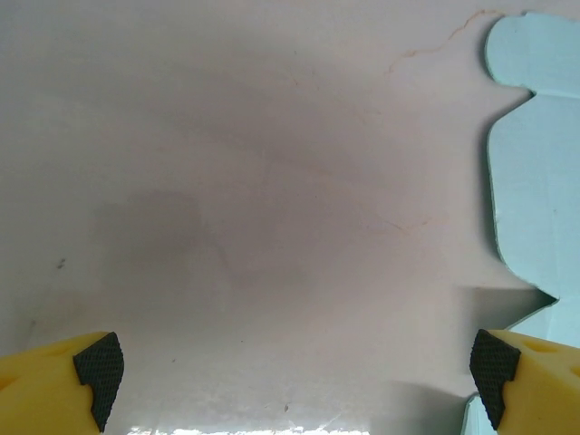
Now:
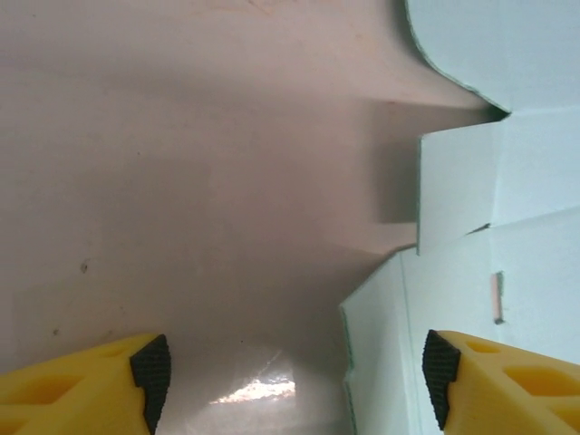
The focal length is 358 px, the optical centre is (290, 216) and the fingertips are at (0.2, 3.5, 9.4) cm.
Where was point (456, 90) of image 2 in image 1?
[521, 282]
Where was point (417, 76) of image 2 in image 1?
[495, 269]
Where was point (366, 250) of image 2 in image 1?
[453, 393]
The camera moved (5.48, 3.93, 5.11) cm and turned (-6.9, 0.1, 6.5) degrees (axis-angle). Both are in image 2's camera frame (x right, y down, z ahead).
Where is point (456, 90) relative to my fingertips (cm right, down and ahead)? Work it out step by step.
In image 1: (521, 282)
Lens distortion: small
With the camera's turn undone = (521, 282) rotated by (6.9, -0.1, -6.5) degrees = (521, 212)
Disparity in y = 212 - 90 = 122 px
Pixels from centre = 212 - 216 = -4 px
Depth = (focal length · move down - pixels from centre · move ahead) / disparity = (358 · 3.93 - (-4) · 5.11) / 122 = (1406.94 - (-20.44)) / 122 = 1427.38 / 122 = 11.7 cm
Right of the camera = (x - centre x) · depth / focal length = (456 - 290) · 11.7 / 358 = 5.4 cm
Down from the camera = (y - centre y) · depth / focal length = (90 - 216) · 11.7 / 358 = -4.1 cm
Offset = (right, down, depth) - fingertips = (5.4, -4.1, 11.7) - (0.2, 3.5, 9.4) = (5.2, -7.6, 2.3) cm
If I closed now, would that point be between the fingertips? no
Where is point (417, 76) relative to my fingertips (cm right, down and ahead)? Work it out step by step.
In image 1: (495, 269)
Lens distortion: small
With the camera's turn undone = (495, 269) rotated by (6.9, -0.1, -6.5) degrees = (495, 202)
Disparity in y = 202 - 76 = 126 px
Pixels from centre = 202 - 216 = -14 px
Depth = (focal length · move down - pixels from centre · move ahead) / disparity = (358 · 3.93 - (-14) · 5.11) / 126 = (1406.94 - (-71.54)) / 126 = 1478.48 / 126 = 11.7 cm
Right of the camera = (x - centre x) · depth / focal length = (417 - 290) · 11.7 / 358 = 4.2 cm
Down from the camera = (y - centre y) · depth / focal length = (76 - 216) · 11.7 / 358 = -4.6 cm
Offset = (right, down, depth) - fingertips = (4.2, -4.6, 11.7) - (0.2, 3.5, 9.4) = (4.0, -8.1, 2.3) cm
If I closed now, would that point be between the fingertips? no
